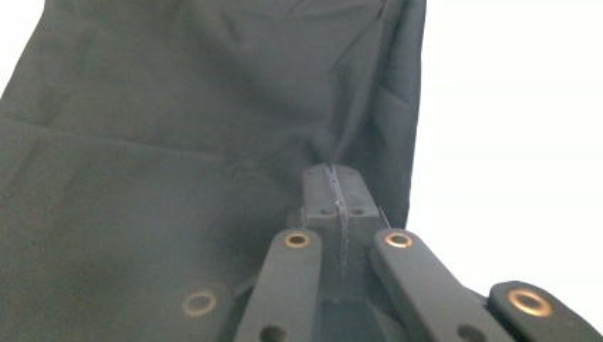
Compared with the point at (450, 299), is the black cloth @ (177, 107) closer to the camera?
[a] Yes
[b] No
=> [b] No
Check whether the distance from the camera to the point at (80, 144) exceeds 31 centimetres.
[a] Yes
[b] No
=> [b] No
What is the depth value of the point at (22, 248)?
[a] 10.2 centimetres
[b] 6.6 centimetres
[c] 15.8 centimetres
[d] 4.3 centimetres
=> [c] 15.8 centimetres
